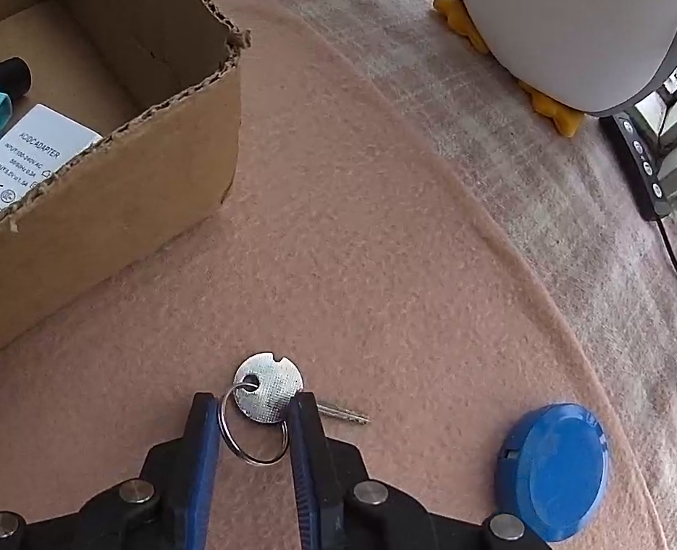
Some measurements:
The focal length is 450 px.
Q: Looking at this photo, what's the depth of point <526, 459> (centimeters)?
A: 12.5 centimeters
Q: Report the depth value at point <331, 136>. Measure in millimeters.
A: 160 millimeters
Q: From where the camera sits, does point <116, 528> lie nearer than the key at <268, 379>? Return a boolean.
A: true
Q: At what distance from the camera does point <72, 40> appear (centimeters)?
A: 14.7 centimeters
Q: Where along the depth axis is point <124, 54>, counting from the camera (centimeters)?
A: 13.4 centimeters
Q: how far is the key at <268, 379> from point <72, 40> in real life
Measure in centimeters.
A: 16.1 centimeters
